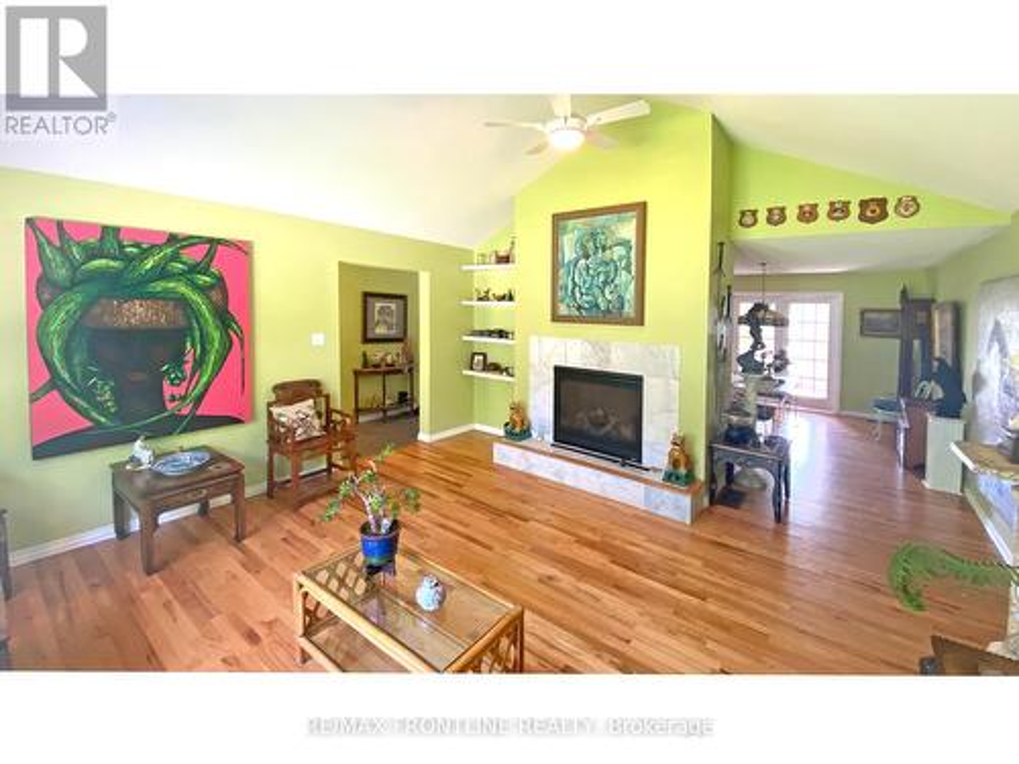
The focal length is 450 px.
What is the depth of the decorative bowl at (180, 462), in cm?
282.4
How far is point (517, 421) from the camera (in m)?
4.279
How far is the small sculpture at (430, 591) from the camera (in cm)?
169.7
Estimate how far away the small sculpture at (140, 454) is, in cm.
280.1
